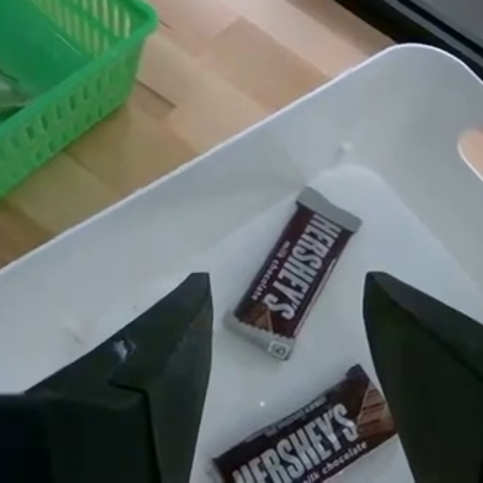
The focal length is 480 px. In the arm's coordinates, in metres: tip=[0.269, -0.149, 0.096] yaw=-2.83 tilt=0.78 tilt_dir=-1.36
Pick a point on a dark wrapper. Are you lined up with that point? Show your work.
Dark wrapper: pixel (269, 314)
Where the gripper would land if lowered straight down: (256, 358)
Offset right in the picture ≈ 0.004 m
Offset up in the picture ≈ 0.016 m
Picture right, in the arm's axes = (cos(yaw), sin(yaw)) = (cos(-2.83), sin(-2.83)) = (-0.952, -0.307)
Picture up, in the arm's axes = (-sin(yaw), cos(yaw)) = (0.307, -0.952)
Move = offset right × picture right + offset up × picture up = 0.004 × (-0.952, -0.307) + 0.016 × (0.307, -0.952) = (0.001, -0.016) m
Target = tip + move = (0.269, -0.149) + (0.001, -0.016) = (0.270, -0.165) m
Distance to move = √(0.001² + (-0.016)²) = 0.016 m
Lined up (within 0.02 m)? 0.016 < 0.02, so yes
